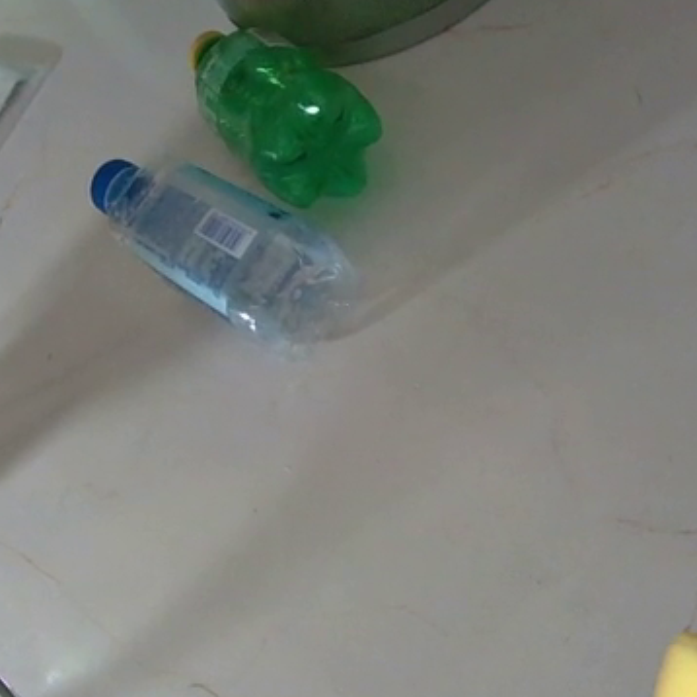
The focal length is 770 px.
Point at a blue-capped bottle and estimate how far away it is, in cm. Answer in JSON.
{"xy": [226, 257], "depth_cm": 34.0}
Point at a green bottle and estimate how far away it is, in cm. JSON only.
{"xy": [287, 113], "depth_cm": 34.4}
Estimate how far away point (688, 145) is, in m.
0.327
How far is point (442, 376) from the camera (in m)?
0.338
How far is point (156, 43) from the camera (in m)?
0.509
